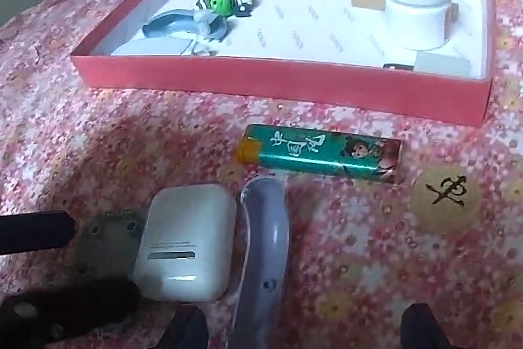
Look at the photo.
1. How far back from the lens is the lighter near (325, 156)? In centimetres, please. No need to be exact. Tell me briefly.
The lighter near (325, 156) lies at roughly 19 centimetres from the camera.
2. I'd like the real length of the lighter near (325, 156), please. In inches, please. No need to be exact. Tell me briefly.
The physical length of the lighter near (325, 156) comes to roughly 3 inches.
